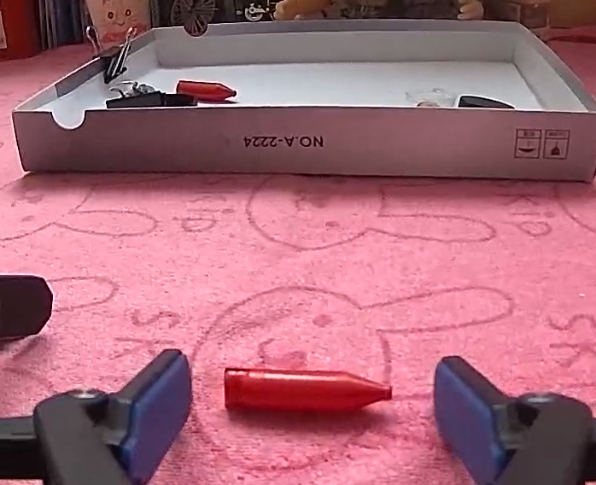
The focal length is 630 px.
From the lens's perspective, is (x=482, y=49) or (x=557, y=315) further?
(x=482, y=49)

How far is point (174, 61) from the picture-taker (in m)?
0.514

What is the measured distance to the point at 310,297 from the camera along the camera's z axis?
0.723ft

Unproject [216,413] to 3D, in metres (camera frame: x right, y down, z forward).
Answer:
(-0.023, 0.048, 0.174)

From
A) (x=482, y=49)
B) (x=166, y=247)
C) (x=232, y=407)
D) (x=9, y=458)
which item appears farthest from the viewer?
(x=482, y=49)

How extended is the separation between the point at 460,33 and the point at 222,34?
0.194 meters

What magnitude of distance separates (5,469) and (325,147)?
0.232 m

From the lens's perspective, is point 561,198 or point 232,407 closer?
point 232,407

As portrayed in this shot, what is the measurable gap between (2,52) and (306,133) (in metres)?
0.517

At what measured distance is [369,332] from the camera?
0.665 ft

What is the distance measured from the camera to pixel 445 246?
24.5 centimetres

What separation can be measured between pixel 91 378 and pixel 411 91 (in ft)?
0.994

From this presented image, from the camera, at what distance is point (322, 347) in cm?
19.7

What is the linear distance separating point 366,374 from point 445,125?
142 mm

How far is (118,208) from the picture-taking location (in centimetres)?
28.5

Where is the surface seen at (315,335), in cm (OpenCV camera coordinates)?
(0.6, 3.0, 20.3)

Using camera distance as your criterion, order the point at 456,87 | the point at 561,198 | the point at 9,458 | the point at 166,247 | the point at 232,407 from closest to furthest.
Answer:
the point at 9,458
the point at 232,407
the point at 166,247
the point at 561,198
the point at 456,87

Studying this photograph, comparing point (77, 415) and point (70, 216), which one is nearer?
point (77, 415)

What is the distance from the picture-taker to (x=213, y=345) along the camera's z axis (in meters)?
0.200

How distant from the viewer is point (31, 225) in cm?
27.6

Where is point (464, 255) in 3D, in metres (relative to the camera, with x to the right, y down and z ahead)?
(0.064, 0.005, 0.239)

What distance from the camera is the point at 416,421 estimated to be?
16.7cm

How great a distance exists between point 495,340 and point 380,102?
23.7 centimetres
